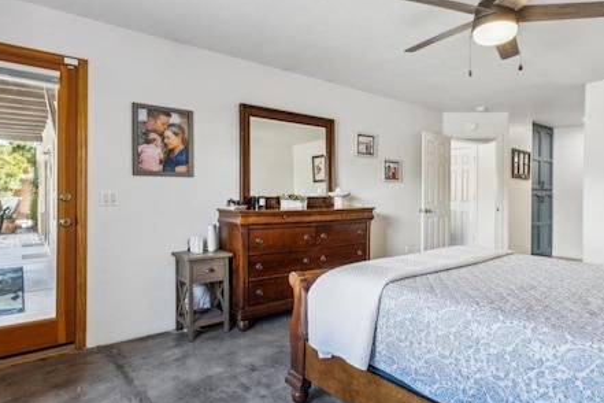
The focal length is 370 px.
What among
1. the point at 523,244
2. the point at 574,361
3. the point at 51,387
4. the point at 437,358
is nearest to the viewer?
the point at 574,361

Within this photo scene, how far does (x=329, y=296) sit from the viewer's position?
6.06 ft

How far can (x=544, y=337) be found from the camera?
1144 millimetres

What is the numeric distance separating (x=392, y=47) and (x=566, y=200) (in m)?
5.50

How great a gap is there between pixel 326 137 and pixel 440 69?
4.58 ft

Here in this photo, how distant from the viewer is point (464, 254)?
2478mm

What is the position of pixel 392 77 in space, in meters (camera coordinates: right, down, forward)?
(1.01, -1.36, 4.01)

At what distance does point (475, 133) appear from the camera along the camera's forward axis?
5.49 m

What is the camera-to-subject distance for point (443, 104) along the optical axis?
5.11 m

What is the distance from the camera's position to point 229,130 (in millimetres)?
3585

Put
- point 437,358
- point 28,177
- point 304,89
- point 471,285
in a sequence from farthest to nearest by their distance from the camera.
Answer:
point 304,89 > point 28,177 > point 471,285 > point 437,358

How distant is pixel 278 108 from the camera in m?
3.89

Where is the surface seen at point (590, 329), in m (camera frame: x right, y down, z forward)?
(0.93, 0.41, 1.14)

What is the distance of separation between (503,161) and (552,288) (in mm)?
4275

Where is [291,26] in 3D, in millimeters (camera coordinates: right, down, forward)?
(-72, -1352, 2880)

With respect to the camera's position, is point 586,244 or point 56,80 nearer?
point 56,80

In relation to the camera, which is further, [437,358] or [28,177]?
[28,177]

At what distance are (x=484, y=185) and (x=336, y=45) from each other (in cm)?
397

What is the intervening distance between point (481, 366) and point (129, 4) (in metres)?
3.00

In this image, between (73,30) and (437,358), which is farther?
(73,30)

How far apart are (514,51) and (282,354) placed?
2.59 m

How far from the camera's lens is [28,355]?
2.78 meters

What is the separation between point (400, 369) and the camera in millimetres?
1539
